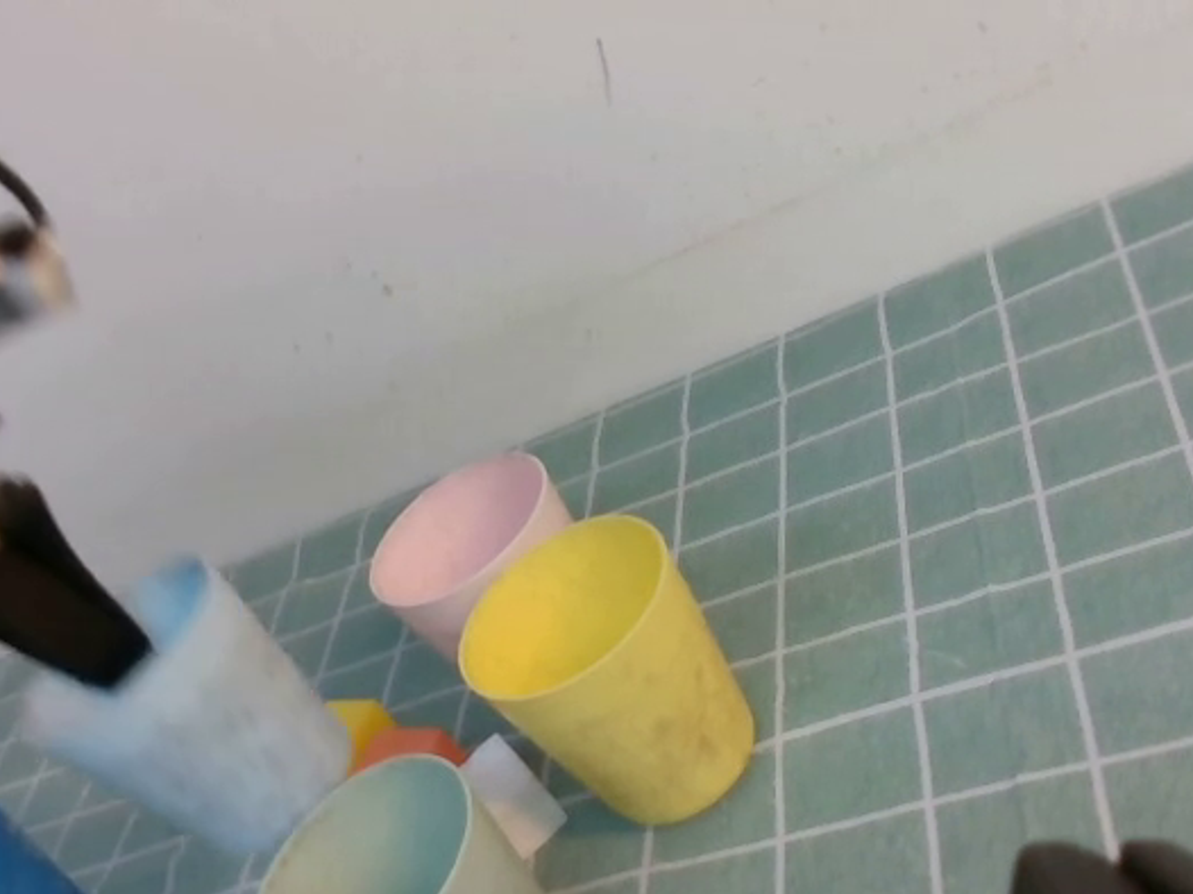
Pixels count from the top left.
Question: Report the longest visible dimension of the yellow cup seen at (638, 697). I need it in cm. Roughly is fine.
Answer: I'd put the yellow cup seen at (638, 697) at 11 cm.

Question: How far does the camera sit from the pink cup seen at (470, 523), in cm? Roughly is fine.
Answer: 57 cm.

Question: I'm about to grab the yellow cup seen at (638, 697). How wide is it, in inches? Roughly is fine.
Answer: Around 3 in, I'd say.

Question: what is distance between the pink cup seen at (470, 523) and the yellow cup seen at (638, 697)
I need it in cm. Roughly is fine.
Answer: Around 16 cm, point to point.

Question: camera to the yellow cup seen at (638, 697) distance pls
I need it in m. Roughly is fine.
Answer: Estimated at 0.43 m.

